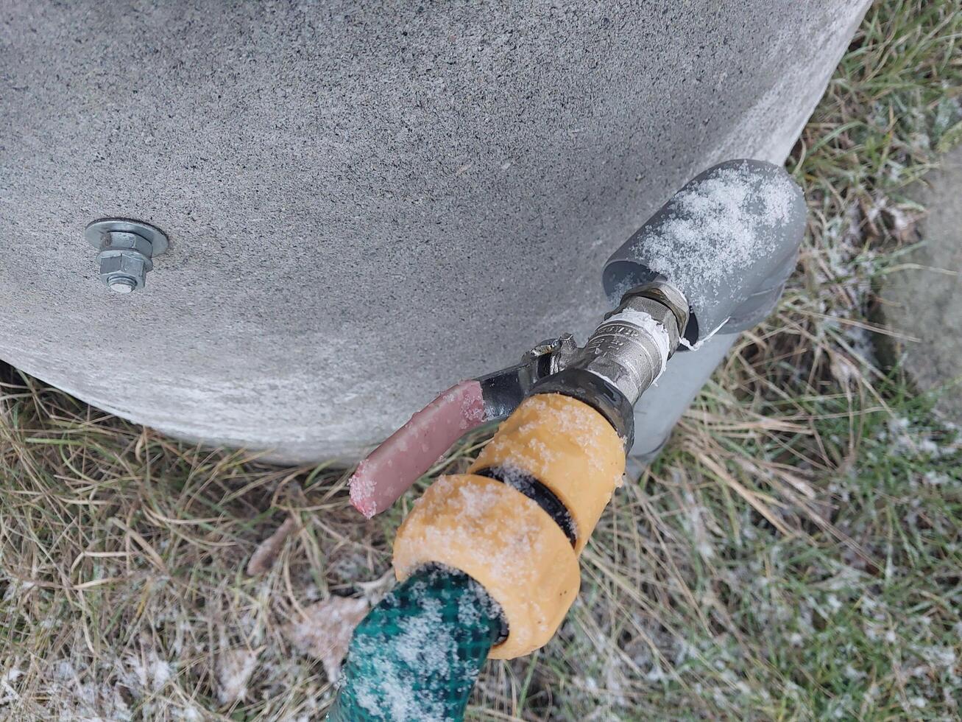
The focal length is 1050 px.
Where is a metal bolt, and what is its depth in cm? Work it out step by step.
Position in the image: (125, 251)
Edges: (108, 219), (143, 286)
Span in pixels = sqrt((143 - 108)^2 + (286 - 219)^2) = 76 px
Real span: about 2.3 cm
Depth = focal length * real span / span in pixels = 1050 * 2.3 / 76 = 31.8 cm
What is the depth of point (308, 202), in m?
0.33
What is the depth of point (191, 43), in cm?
27.1
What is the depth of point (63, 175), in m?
0.30
